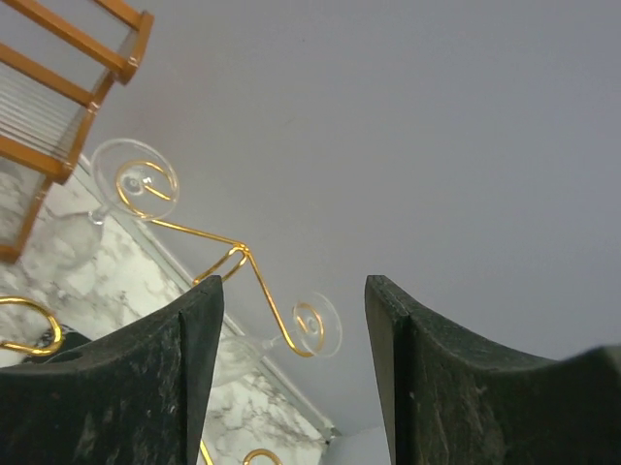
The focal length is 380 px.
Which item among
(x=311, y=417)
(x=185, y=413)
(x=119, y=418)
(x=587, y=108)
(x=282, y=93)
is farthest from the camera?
(x=311, y=417)

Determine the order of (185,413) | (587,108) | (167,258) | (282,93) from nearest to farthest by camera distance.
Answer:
(185,413) → (587,108) → (282,93) → (167,258)

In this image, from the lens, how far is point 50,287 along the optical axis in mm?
499

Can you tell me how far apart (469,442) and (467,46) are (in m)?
0.426

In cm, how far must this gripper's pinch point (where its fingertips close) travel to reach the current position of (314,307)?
26.3

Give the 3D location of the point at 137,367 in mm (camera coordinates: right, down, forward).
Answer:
(-34, 26, 73)

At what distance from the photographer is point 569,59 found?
37.2cm

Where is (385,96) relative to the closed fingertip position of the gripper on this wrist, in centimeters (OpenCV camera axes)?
(9.2, -17.9, 29.5)

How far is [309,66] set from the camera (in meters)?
0.454

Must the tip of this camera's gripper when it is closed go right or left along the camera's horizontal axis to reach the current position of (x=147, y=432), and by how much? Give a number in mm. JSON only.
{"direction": "left", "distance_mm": 27}

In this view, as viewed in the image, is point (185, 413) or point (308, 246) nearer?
point (185, 413)

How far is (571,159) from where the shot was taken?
1.353 ft

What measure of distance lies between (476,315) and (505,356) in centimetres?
52.6

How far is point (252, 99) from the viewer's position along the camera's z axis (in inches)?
19.49

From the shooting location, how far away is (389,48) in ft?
1.375

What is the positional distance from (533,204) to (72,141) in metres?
0.540

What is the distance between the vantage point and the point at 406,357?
92 millimetres

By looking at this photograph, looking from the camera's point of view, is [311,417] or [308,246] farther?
[311,417]

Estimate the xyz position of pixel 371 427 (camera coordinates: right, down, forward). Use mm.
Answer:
(115, 377, 740)

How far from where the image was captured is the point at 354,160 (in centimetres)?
49.2

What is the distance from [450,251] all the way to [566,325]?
7.32 inches

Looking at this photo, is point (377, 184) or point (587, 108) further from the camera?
point (377, 184)

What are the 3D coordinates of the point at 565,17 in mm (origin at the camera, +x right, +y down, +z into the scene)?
(240, -206, 358)

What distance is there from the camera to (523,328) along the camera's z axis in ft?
1.743

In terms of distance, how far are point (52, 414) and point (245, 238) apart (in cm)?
56.2

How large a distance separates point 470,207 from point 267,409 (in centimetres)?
47.7

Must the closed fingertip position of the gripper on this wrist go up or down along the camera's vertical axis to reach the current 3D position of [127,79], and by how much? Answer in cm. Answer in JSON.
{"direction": "up", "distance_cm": 16.9}
